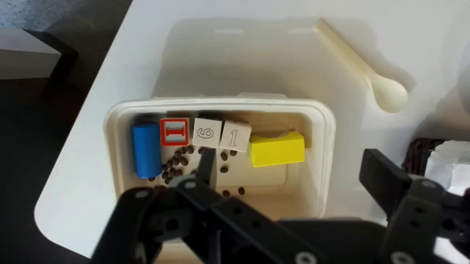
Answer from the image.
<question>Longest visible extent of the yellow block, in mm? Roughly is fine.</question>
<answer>63 millimetres</answer>
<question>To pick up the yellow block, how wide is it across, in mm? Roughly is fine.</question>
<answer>32 millimetres</answer>
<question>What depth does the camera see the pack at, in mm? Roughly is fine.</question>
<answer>267 millimetres</answer>
